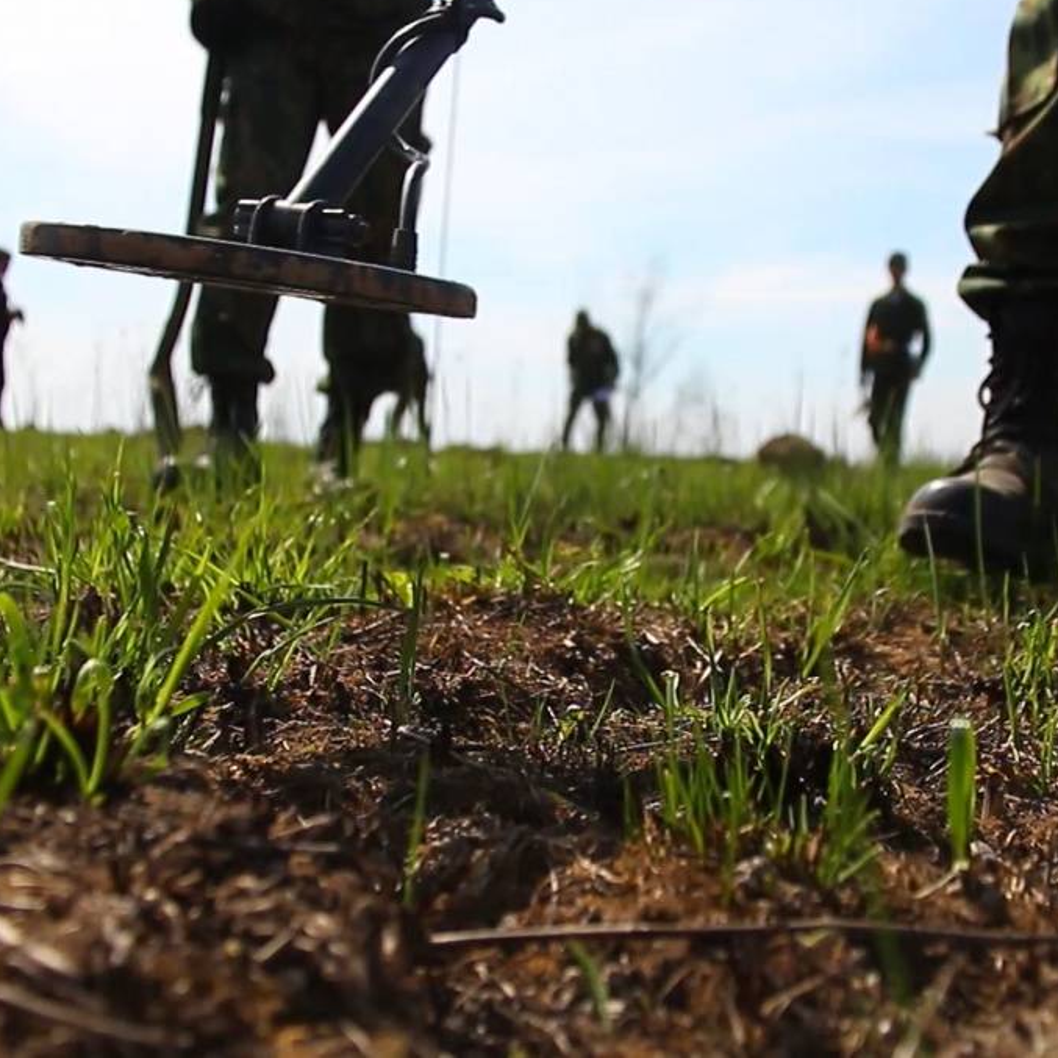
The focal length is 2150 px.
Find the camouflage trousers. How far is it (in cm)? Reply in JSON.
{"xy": [271, 166], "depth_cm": 490.4}
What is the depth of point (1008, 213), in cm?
360.2
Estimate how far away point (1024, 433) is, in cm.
365.8
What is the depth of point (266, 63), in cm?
493.2
